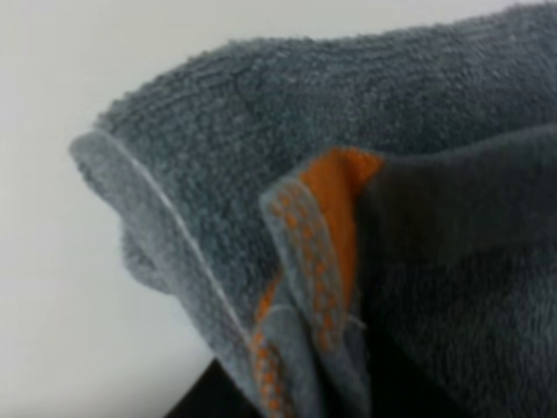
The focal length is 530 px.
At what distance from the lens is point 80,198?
0.11 metres

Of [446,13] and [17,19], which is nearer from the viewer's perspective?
[17,19]

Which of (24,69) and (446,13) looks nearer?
(24,69)

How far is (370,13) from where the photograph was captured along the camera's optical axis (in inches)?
4.96

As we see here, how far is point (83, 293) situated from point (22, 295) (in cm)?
1.2

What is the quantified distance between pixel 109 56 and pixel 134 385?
0.07 metres

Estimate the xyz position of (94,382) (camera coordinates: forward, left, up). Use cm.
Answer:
(11.9, 4.1, -3.9)

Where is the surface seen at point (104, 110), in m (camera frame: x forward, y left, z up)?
(0.113, 0.037, 0.020)

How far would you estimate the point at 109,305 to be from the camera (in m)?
0.12

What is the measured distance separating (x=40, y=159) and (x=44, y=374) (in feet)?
0.15

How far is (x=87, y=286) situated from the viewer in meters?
0.12

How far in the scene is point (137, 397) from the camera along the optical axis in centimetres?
12.1

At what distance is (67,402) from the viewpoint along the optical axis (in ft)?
0.39

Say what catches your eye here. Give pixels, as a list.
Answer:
- towel [365, 174]

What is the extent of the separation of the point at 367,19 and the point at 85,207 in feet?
0.25

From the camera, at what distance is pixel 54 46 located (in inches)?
4.33

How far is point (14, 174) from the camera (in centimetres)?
11.0
